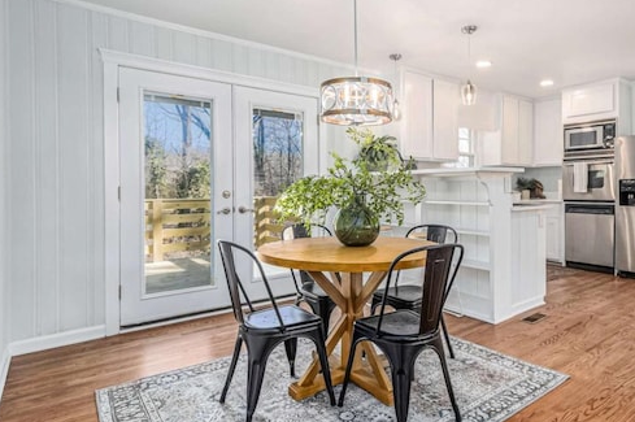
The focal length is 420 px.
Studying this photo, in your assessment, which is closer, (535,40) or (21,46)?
(21,46)

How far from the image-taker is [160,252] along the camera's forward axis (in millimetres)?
3675

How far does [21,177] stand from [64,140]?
37cm

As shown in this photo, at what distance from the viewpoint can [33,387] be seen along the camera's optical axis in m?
2.58

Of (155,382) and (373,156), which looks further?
(373,156)

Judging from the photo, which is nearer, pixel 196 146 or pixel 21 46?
pixel 21 46

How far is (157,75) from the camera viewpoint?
359cm

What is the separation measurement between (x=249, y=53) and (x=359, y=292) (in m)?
2.69

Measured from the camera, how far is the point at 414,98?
4906 mm

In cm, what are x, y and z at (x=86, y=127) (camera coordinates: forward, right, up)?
(332, -171, 62)

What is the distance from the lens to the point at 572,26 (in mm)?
3458

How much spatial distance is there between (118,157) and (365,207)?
7.06 ft

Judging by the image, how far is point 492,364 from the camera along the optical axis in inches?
101

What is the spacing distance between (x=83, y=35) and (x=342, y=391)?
3.09m

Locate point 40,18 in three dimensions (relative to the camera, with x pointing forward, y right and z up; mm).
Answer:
(3131, -1916, 1346)

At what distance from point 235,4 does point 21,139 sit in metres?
1.77

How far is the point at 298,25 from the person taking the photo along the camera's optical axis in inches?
141

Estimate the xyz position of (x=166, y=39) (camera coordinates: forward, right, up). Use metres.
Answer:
(3.62, -1.23, 1.42)

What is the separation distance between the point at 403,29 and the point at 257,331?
2862 mm

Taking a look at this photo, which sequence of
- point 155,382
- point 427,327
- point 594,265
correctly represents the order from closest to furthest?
1. point 427,327
2. point 155,382
3. point 594,265

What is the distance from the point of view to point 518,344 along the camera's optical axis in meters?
2.90

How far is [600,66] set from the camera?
15.1 ft

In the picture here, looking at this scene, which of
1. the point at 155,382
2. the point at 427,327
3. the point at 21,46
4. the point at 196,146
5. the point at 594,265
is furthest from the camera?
the point at 594,265
